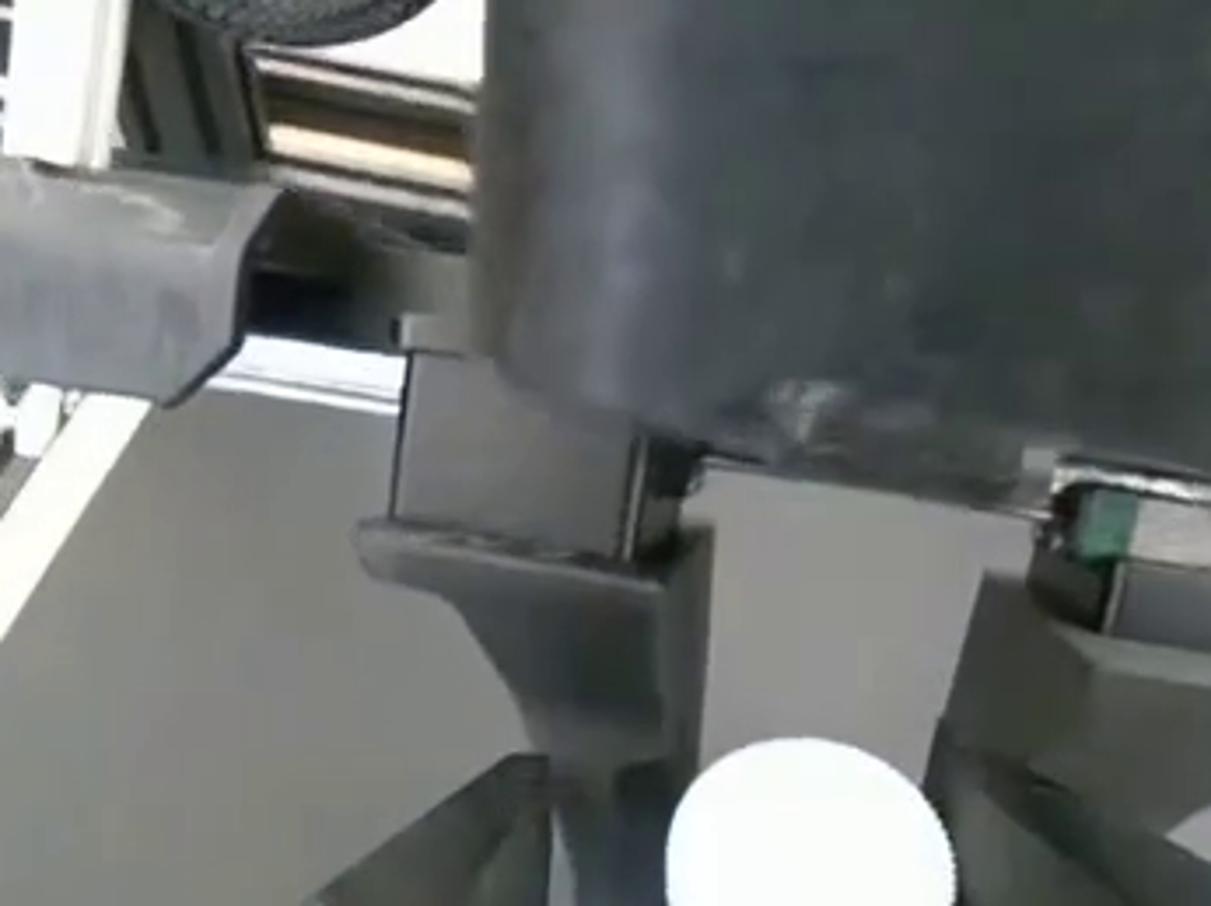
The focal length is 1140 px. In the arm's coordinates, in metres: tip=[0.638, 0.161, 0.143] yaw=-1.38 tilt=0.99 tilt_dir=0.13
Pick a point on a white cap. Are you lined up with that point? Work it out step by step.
White cap: at (810, 851)
Where the gripper would land if it went straight down: (748, 792)
Error right in the image: about 0.005 m
Error up in the image: about -0.007 m
Image right, in the arm's axes = (cos(yaw), sin(yaw)) = (cos(-1.38), sin(-1.38)) = (0.190, -0.982)
Image up, in the arm's axes = (-sin(yaw), cos(yaw)) = (0.982, 0.190)
Move = error right * image right + error up * image up = 0.005 * (0.190, -0.982) + (-0.007) * (0.982, 0.190) = (-0.006, -0.006) m
Goal = tip + move = (0.638, 0.161) + (-0.006, -0.006) = (0.632, 0.155) m
Length of the move = sqrt((-0.006)^2 + (-0.006)^2) = 0.008 m
Lined up (within 0.02 m)? 0.008 < 0.02, so yes
